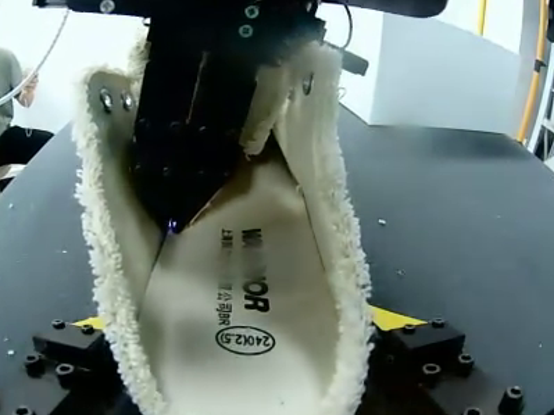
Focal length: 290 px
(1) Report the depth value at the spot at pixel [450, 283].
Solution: About 13.9 centimeters
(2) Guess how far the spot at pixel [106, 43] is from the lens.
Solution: About 104.9 centimeters
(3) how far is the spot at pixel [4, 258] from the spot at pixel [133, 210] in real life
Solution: About 12.5 centimeters
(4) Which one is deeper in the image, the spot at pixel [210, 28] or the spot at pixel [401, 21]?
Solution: The spot at pixel [401, 21]
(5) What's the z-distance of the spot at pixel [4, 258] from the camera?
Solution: About 12.6 centimeters
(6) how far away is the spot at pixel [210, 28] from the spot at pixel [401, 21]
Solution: About 26.5 centimeters
